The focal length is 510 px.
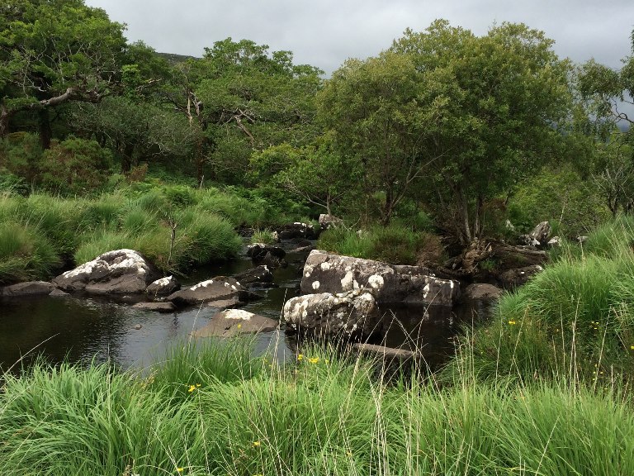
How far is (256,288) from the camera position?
14.6 meters

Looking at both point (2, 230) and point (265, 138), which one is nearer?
point (2, 230)

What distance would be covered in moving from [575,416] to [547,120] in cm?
1559

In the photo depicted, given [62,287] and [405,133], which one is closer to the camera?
[62,287]

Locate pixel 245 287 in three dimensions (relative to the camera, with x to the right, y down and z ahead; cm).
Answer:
(-197, 135, 1417)

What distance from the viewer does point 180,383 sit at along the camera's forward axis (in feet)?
16.5

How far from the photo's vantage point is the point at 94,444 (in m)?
3.50

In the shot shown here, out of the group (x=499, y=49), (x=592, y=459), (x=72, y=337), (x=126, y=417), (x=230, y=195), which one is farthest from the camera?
(x=230, y=195)

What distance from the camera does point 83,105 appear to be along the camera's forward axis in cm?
3070

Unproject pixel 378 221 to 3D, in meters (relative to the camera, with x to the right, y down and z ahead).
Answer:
(2.13, -0.56, 17.81)

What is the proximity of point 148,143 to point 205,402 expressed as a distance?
2978 centimetres

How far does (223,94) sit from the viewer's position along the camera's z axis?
112 feet

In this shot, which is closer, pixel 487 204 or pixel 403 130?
pixel 403 130

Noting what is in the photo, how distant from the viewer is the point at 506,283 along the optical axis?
50.7ft

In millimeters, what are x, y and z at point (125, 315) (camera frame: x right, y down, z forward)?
(-4197, 1695, 11289)

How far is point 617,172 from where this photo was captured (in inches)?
669

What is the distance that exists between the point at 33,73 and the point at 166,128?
742 cm

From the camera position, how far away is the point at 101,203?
17.6 m

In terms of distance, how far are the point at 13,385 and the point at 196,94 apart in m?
33.7

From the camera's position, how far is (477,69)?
1580 centimetres

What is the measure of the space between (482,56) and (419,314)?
8285 millimetres

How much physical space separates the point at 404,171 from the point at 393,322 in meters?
7.31

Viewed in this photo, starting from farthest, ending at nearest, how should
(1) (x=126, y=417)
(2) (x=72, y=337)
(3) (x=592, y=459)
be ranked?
1. (2) (x=72, y=337)
2. (1) (x=126, y=417)
3. (3) (x=592, y=459)
